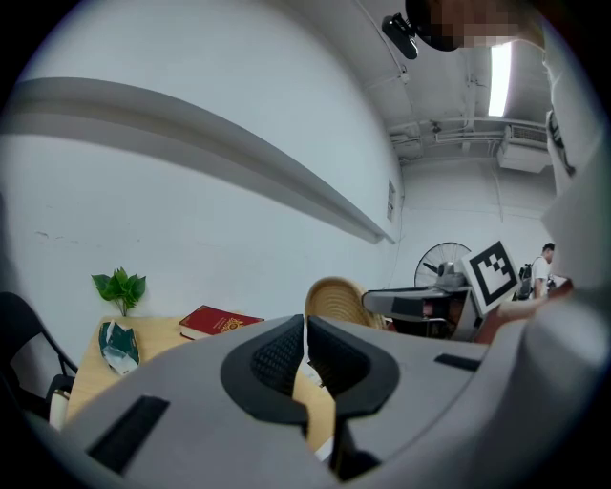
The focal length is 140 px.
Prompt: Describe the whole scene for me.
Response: A wide, fisheye view from a gripper looks out over a light wooden table in a white-walled room, with the dark gripper fingers in front. On the table are a red book-like item, a green and white packet and a round woven basket, and a green leafy plant shows behind the table's edge. Further back are a large fan, a second device carrying a black-and-white square marker, and a person.

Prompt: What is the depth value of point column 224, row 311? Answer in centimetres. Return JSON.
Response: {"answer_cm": 52.9}

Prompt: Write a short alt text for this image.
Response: Fisheye view past dark gripper fingers toward a wooden table with a few objects in a white room.

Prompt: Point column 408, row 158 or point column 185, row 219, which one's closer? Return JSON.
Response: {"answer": "point column 185, row 219"}

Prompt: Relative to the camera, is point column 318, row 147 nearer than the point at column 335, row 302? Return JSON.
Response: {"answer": false}

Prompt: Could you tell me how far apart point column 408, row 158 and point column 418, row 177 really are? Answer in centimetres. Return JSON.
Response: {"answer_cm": 43.3}

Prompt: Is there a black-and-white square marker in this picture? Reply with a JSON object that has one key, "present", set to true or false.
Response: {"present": true}

